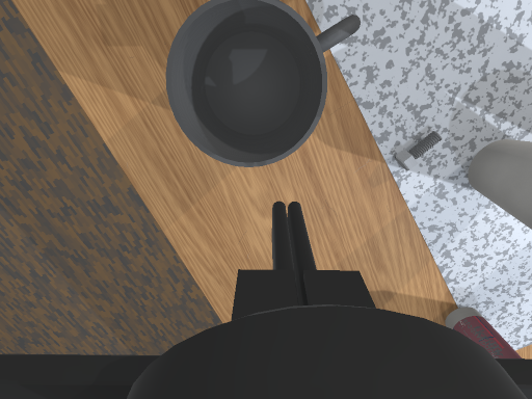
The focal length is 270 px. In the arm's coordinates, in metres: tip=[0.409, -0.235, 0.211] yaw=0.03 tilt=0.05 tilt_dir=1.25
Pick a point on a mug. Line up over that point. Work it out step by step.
Mug: at (249, 79)
Spot straight below the gripper: (273, 148)
Offset right in the image ≈ -0.022 m
Offset up in the image ≈ 0.063 m
Image right, in the arm's axes = (cos(yaw), sin(yaw)) = (cos(0.03), sin(0.03)) = (1.000, 0.030)
Image up, in the arm's axes = (-sin(yaw), cos(yaw)) = (-0.030, 1.000)
Move = offset right * image right + offset up * image up = -0.022 * (1.000, 0.030) + 0.063 * (-0.030, 1.000) = (-0.024, 0.062) m
Target = tip + move = (0.409, -0.235) + (-0.024, 0.062) = (0.385, -0.173) m
Distance to move = sqrt((-0.024)^2 + 0.062^2) = 0.066 m
Lined up before the move (within 0.02 m)? 0.066 >= 0.02, so no
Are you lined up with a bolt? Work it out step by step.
Bolt: at (417, 150)
Spot straight below the gripper: (273, 148)
Offset right in the image ≈ 0.137 m
Offset up in the image ≈ 0.002 m
Image right, in the arm's axes = (cos(yaw), sin(yaw)) = (cos(0.03), sin(0.03)) = (1.000, 0.030)
Image up, in the arm's axes = (-sin(yaw), cos(yaw)) = (-0.030, 1.000)
Move = offset right * image right + offset up * image up = 0.137 * (1.000, 0.030) + 0.002 * (-0.030, 1.000) = (0.137, 0.006) m
Target = tip + move = (0.409, -0.235) + (0.137, 0.006) = (0.546, -0.229) m
Distance to move = sqrt(0.137^2 + 0.006^2) = 0.137 m
Lined up (within 0.02 m)? 0.137 >= 0.02, so no
